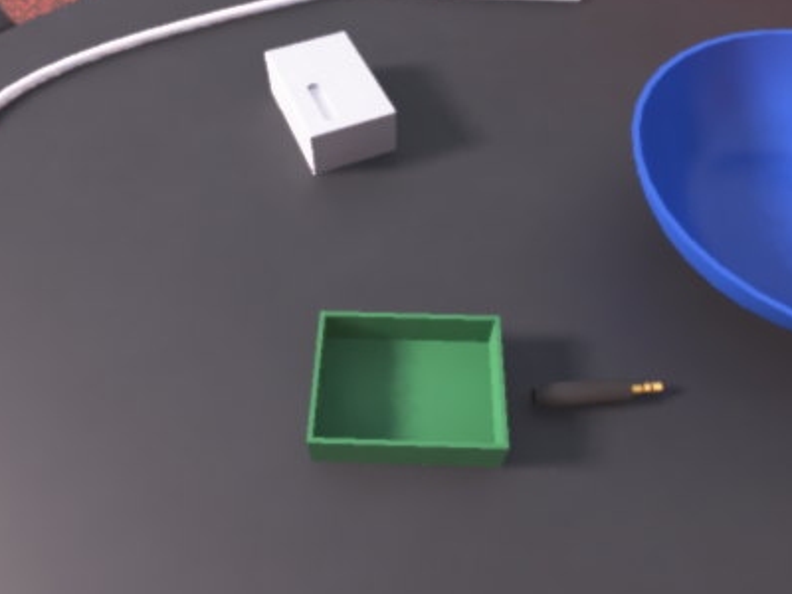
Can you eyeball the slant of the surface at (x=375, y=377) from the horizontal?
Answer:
approximately 0 degrees
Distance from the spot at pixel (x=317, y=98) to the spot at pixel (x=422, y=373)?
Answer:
approximately 6 inches
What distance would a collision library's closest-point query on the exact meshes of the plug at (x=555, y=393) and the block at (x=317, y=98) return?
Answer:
approximately 6 inches
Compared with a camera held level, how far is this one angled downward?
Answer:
approximately 57 degrees
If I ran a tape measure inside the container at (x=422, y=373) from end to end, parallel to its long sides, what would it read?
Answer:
approximately 3 inches
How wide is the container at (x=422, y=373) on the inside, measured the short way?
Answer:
approximately 2 inches
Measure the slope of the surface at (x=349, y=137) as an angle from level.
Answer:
approximately 89 degrees
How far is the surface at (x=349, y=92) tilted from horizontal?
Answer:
approximately 0 degrees
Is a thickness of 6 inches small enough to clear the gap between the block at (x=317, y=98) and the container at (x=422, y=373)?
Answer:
no
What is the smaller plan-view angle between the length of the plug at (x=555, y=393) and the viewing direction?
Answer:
approximately 84 degrees
